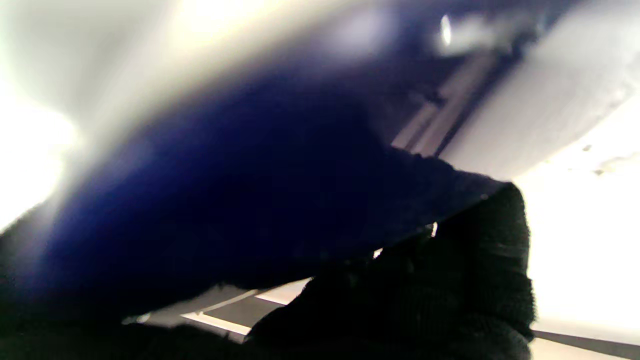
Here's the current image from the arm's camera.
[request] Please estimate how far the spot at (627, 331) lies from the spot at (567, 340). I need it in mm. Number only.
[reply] 96
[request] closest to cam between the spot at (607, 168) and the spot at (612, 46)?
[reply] spot at (612, 46)
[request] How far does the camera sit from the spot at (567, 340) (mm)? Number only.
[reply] 399
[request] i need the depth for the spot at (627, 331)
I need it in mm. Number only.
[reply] 320
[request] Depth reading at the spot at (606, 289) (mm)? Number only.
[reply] 232
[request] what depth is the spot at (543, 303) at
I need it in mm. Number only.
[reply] 289
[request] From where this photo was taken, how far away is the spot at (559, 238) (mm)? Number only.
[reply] 177
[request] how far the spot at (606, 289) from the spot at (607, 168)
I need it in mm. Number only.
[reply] 190
